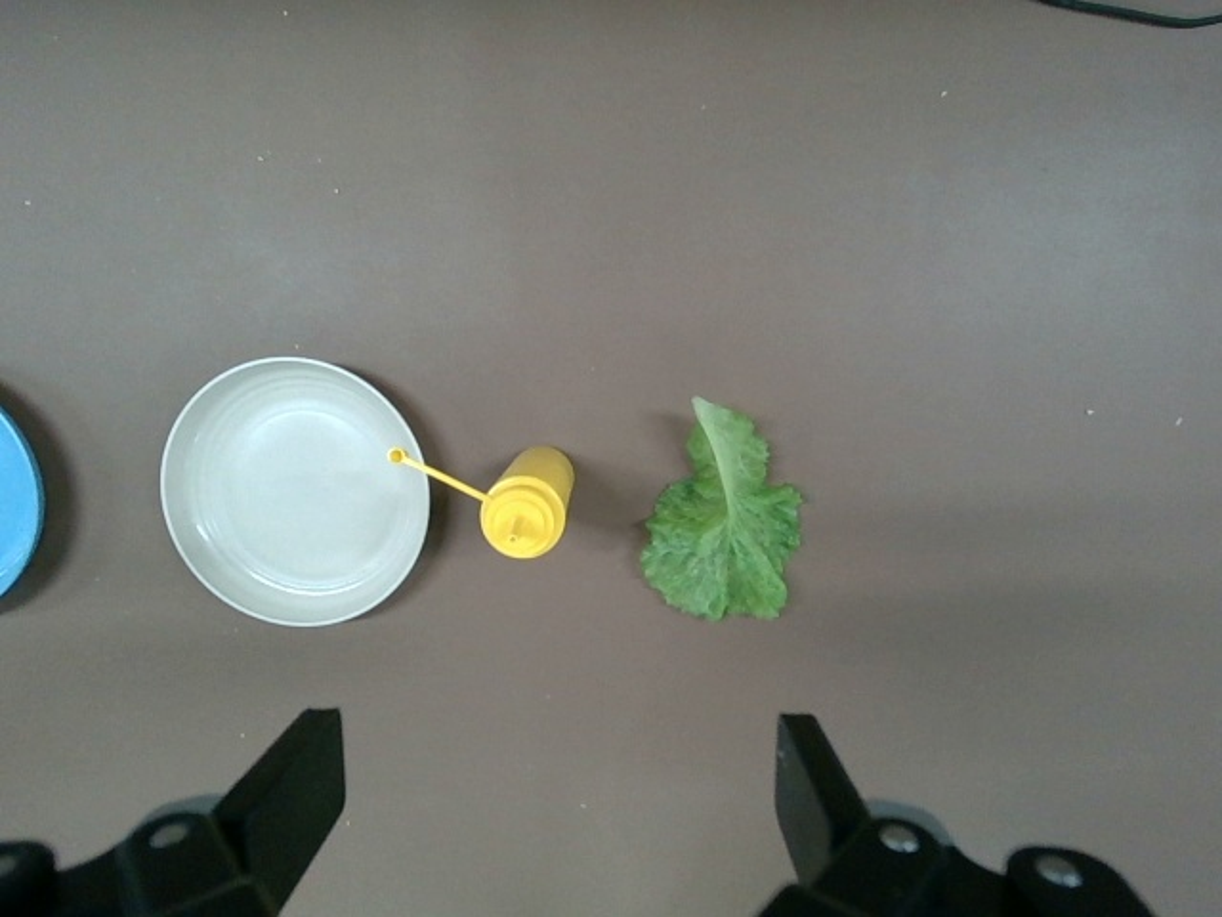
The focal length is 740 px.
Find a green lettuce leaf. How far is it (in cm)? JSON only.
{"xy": [724, 526], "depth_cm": 53.0}
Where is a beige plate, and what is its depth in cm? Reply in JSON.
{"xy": [289, 493], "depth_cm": 55.2}
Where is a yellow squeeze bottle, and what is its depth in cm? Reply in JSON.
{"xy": [526, 501], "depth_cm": 40.0}
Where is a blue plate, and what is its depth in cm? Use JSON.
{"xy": [12, 501], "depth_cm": 55.0}
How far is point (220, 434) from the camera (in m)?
0.542
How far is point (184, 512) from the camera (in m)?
0.543
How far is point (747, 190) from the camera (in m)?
0.519
